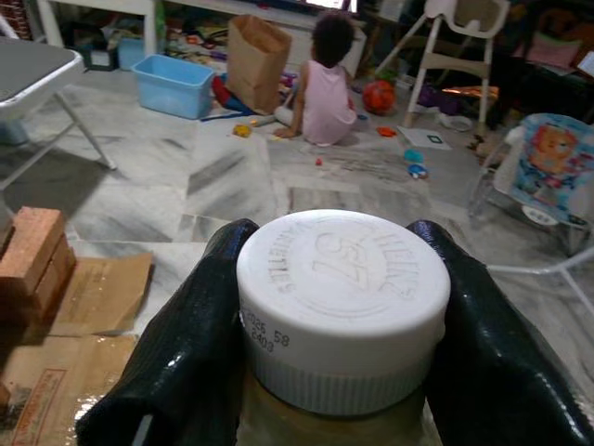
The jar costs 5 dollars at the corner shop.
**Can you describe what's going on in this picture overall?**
Two dark, shiny gripper fingers hold a container with a white screw cap in the foreground. Behind it, a small child in pink sits on the floor facing away, surrounded by scattered toys, a paper bag and a blue plastic bin. Chairs and pieces of cardboard are also around the room.

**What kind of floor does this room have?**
Grey and white marble-look tiles

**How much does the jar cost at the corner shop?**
5 dollars

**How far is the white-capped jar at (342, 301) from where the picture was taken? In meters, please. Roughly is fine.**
approx. 0.06 metres

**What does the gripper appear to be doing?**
It appears to be gripping a container with a white lid.

